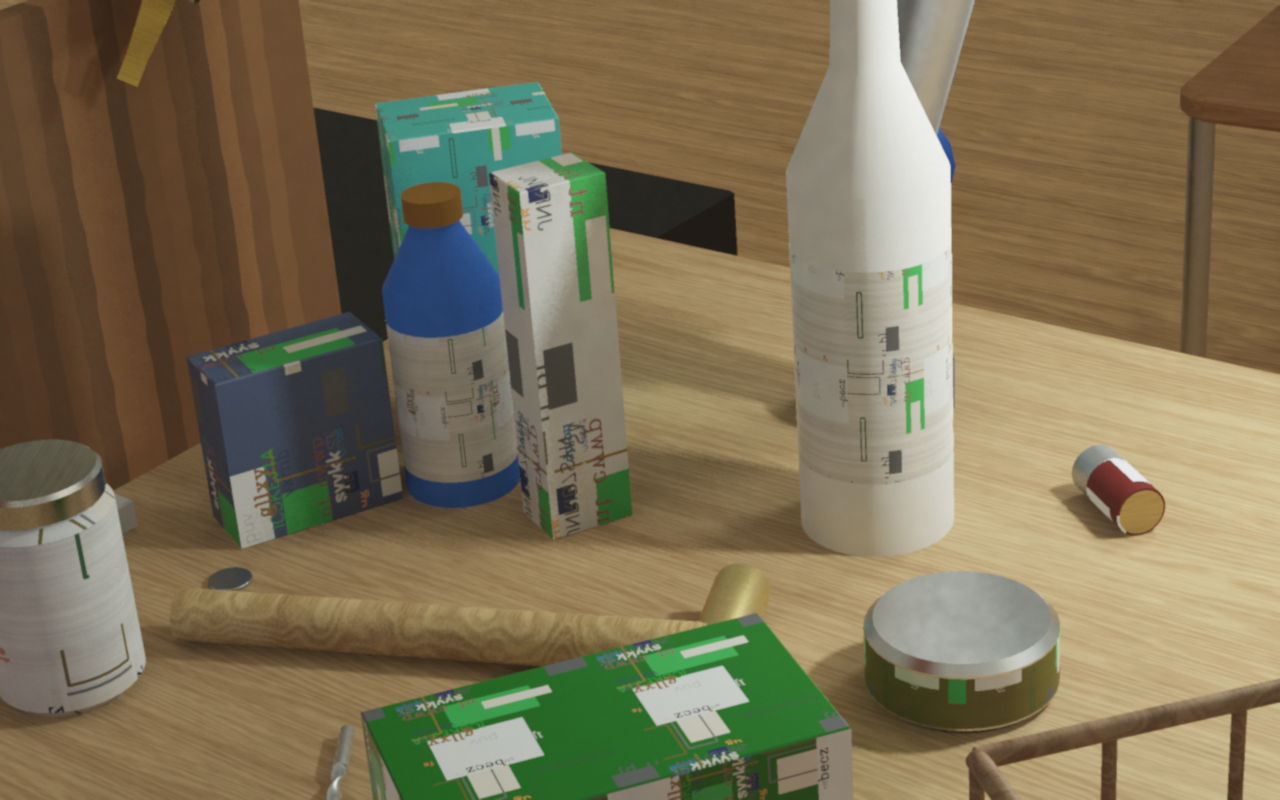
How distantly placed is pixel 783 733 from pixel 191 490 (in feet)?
1.533

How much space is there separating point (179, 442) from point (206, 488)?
0.416 metres

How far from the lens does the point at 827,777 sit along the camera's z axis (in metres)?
0.905

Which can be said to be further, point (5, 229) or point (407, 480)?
point (5, 229)

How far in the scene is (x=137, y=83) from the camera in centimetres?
147.8

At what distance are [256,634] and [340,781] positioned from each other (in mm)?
121

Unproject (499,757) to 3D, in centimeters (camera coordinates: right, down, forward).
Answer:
(-5.4, 13.7, 89.7)

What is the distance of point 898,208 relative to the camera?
1.062 meters

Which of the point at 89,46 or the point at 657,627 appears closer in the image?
the point at 657,627

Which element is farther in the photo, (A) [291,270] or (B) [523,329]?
(A) [291,270]

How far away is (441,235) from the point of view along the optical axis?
3.827 feet

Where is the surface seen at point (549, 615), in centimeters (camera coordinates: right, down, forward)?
(-4.1, 9.8, 106.3)

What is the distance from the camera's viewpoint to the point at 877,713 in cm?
102.0

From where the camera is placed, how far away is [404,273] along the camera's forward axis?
1171 mm

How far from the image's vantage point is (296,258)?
1.714 metres

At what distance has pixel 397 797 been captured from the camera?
0.886 metres

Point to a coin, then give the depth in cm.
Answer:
(230, 579), 116.0 cm

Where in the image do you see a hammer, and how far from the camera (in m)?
(441,624), 1.068 m

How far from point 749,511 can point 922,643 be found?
204mm
